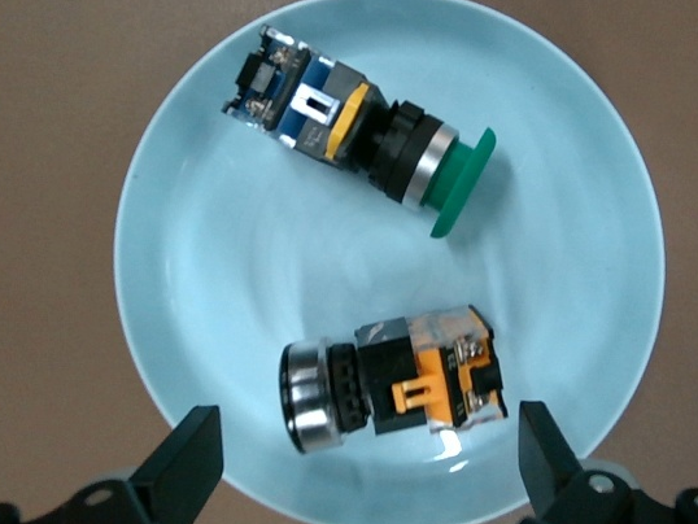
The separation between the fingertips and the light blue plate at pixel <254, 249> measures 0.07 m.
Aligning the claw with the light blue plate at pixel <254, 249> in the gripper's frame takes 0.05 m left and 0.05 m up.
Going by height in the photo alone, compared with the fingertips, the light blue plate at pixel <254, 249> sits higher.
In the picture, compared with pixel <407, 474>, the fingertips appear higher.
